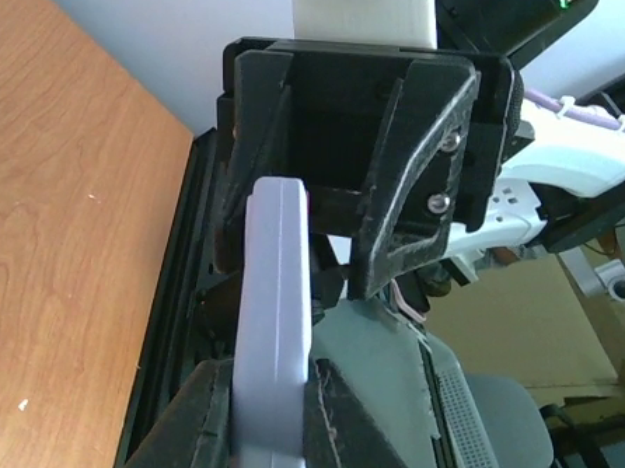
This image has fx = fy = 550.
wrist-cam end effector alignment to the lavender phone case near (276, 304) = 2mm to the right, 17mm up
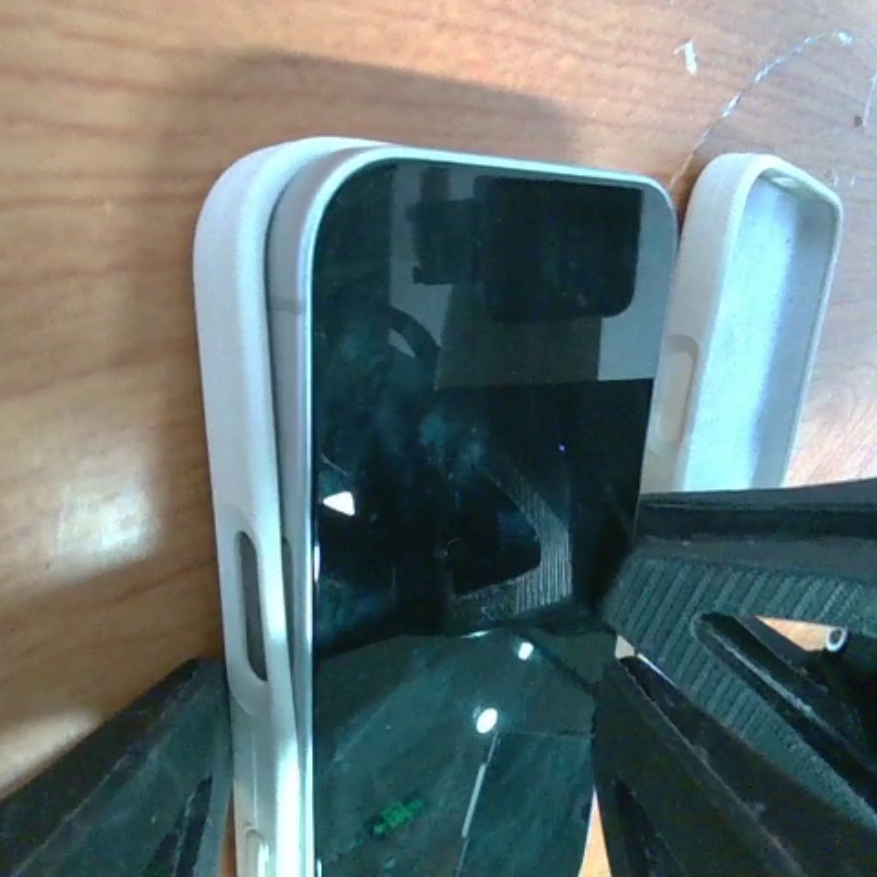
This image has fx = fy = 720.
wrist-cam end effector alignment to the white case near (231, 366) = 20mm to the left, 47mm up
